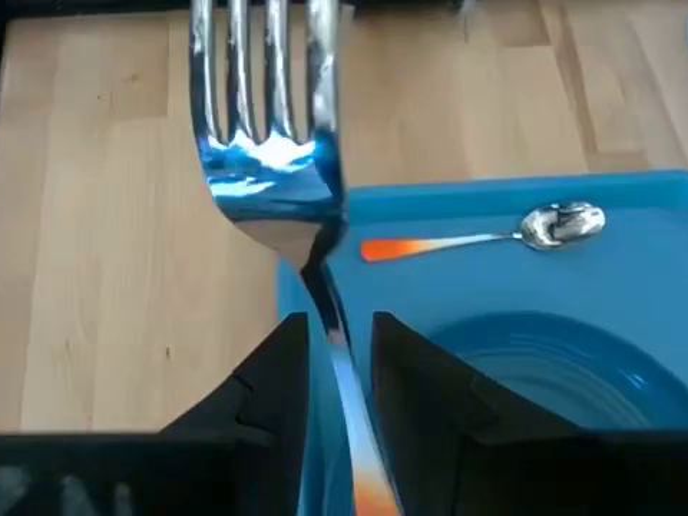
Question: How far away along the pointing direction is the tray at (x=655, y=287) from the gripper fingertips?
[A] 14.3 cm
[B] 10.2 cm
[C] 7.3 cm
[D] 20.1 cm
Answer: [D]

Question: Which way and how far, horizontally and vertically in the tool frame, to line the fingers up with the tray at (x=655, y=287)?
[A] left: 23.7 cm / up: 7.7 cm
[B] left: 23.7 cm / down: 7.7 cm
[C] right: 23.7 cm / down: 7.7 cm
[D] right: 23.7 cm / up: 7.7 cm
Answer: [C]

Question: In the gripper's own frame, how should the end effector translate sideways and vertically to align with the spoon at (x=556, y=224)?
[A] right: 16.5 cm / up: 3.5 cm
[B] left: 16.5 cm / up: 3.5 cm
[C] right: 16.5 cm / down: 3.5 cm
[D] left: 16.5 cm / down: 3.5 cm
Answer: [C]

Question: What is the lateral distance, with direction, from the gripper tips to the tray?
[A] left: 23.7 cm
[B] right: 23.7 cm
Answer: [B]

